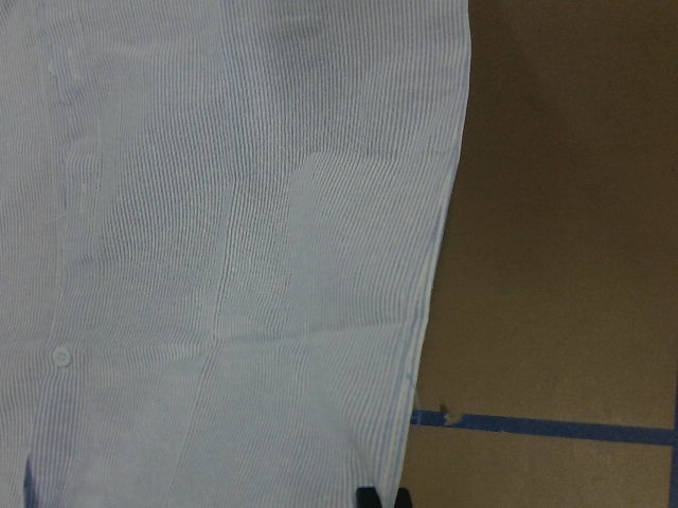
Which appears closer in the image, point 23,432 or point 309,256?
point 309,256

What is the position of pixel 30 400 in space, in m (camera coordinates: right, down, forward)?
(-0.217, 0.104, 0.342)

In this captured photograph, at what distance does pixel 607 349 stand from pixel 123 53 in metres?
0.343

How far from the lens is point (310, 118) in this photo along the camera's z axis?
292mm

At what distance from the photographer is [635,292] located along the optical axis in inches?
10.30

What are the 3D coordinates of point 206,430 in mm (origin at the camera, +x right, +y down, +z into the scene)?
(-81, 107, 294)

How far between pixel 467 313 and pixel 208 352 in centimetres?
16.2

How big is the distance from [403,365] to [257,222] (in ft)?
0.431

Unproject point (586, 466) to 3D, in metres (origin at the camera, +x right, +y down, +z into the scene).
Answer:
(0.143, 0.124, 0.283)

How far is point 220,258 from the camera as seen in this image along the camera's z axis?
0.317 m

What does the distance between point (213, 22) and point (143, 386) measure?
0.234 m

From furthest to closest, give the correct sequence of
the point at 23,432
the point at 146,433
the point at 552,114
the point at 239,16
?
the point at 23,432, the point at 146,433, the point at 239,16, the point at 552,114

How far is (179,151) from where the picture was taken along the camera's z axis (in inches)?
12.36

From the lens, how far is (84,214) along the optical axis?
13.37 inches

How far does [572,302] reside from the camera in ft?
0.890

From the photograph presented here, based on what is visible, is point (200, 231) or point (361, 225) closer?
point (361, 225)

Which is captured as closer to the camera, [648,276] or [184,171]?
[648,276]

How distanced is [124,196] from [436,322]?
0.724 feet

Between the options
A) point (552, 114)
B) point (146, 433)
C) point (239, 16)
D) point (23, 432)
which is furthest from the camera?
point (23, 432)

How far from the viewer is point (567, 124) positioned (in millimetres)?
257

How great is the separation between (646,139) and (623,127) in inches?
0.50

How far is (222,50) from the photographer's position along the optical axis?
0.296 meters

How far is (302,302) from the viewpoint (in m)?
0.287
